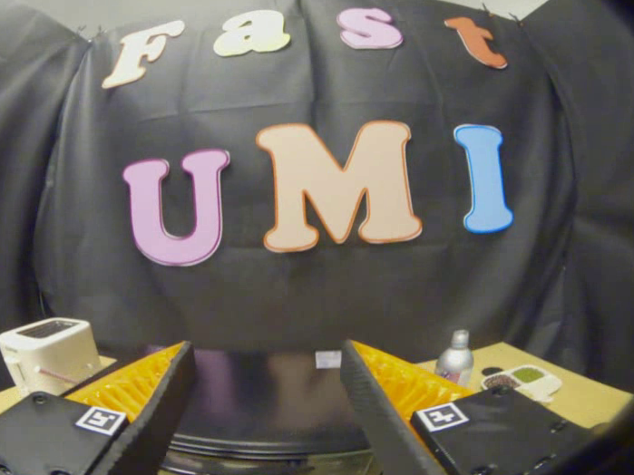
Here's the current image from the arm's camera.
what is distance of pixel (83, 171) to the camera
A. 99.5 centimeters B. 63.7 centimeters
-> B
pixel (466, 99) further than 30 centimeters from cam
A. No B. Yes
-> B
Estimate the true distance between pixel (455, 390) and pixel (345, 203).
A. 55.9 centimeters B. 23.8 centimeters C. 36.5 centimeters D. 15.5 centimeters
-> A
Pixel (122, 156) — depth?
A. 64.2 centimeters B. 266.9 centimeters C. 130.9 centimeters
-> A
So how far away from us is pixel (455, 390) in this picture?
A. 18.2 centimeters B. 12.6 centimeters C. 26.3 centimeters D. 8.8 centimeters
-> D
